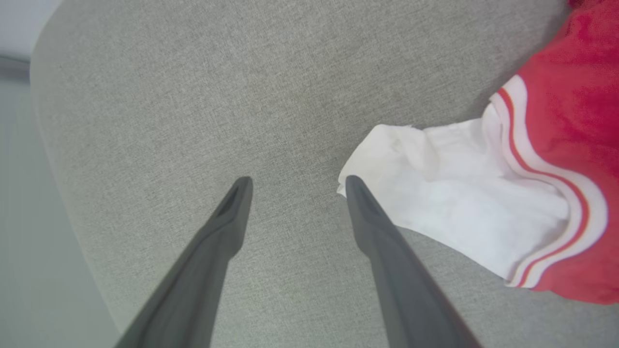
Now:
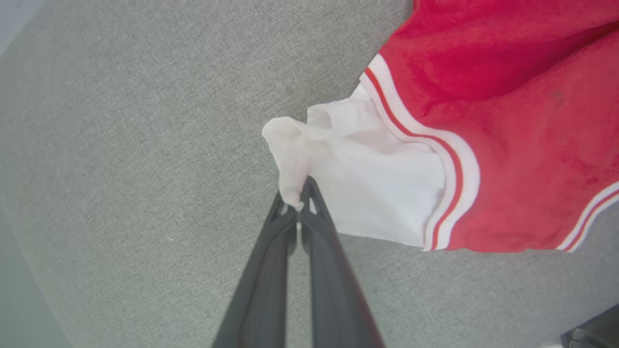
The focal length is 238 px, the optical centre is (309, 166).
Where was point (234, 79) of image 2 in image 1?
[335, 73]
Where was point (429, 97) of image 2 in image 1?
[556, 133]
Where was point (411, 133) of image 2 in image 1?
[529, 168]
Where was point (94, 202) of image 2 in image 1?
[158, 179]
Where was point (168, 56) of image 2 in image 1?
[261, 36]
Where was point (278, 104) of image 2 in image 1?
[381, 110]
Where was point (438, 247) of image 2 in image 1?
[524, 285]
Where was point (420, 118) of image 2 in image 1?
[543, 153]
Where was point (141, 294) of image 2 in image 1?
hidden
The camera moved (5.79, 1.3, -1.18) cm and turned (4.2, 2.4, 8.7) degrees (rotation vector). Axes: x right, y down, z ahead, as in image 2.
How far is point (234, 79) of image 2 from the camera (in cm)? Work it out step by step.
In image 1: (335, 73)
Lens distortion: small
With the camera's turn undone = (335, 73) rotated by (-4.2, -2.4, -8.7) degrees = (312, 91)
Shift in x = 312 − 234 = 78 px
Pixels from centre = 312 − 309 = 3 px
Depth = (focal length × move right − pixels from centre × move ahead) / shift = (238 × 5.79 − 3 × (-1.18)) / 78 = (1378.02 − (-3.54)) / 78 = 1381.56 / 78 = 17.7 cm
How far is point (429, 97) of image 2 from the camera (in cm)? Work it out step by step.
In image 1: (556, 133)
Lens distortion: too large to triangulate
Depth by eye ≈ 15.3 cm
